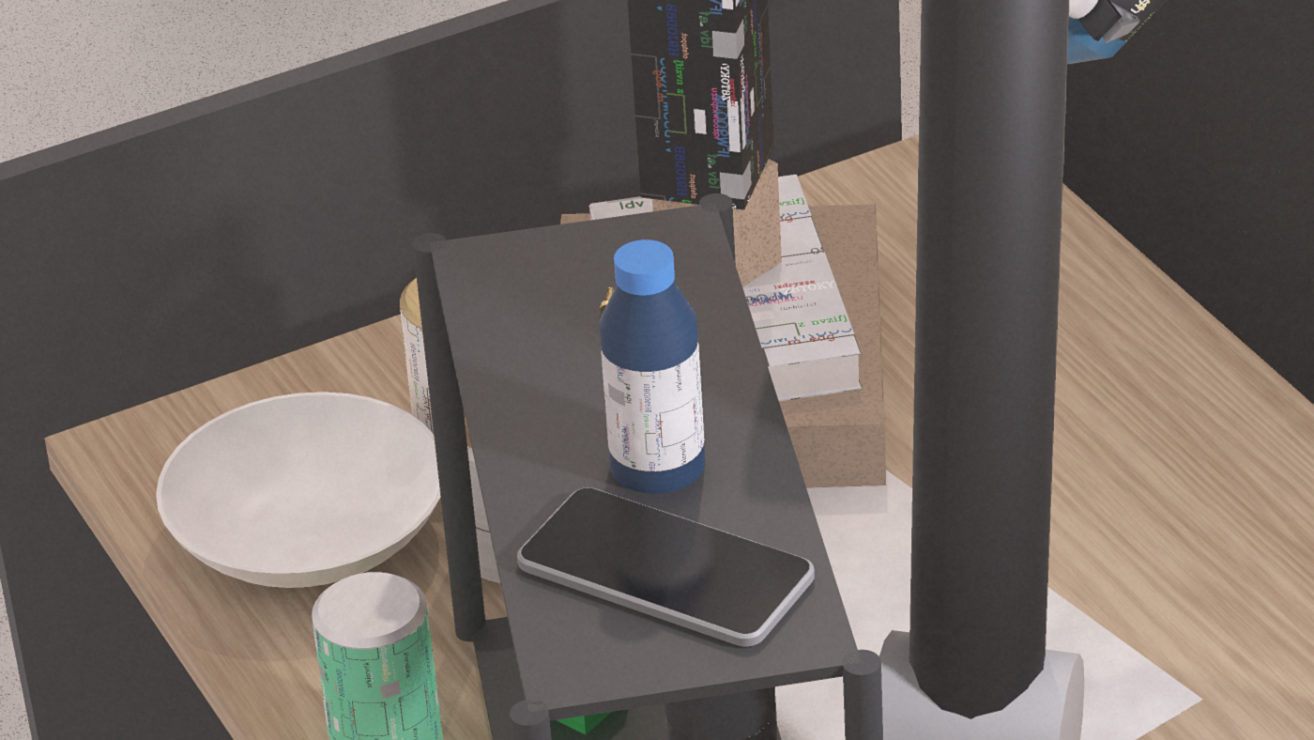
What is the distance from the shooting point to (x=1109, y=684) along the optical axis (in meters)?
2.392

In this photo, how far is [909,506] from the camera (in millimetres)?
2535

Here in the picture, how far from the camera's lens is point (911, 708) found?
2130 mm

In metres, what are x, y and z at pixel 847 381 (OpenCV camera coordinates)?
(0.120, 0.007, 2.549)

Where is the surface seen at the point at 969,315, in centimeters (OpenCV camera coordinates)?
(15.6, -2.7, 201.3)

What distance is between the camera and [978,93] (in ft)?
6.414

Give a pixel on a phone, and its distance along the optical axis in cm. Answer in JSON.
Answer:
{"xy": [666, 566], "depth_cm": 203.3}

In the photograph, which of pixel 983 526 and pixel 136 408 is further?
pixel 136 408

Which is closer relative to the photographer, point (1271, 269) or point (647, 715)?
point (647, 715)

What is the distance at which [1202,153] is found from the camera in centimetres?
274.8

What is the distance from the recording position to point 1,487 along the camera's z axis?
9.254 feet

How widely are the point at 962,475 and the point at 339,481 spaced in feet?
2.079

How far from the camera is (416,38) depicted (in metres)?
2.802

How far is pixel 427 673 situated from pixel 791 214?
49.7cm

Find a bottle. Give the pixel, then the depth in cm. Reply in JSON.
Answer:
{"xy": [651, 374], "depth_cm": 204.7}

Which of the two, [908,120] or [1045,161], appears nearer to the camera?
[1045,161]

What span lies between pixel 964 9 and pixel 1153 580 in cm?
62.8

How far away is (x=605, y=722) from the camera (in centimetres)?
237.7

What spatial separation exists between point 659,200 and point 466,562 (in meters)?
0.289
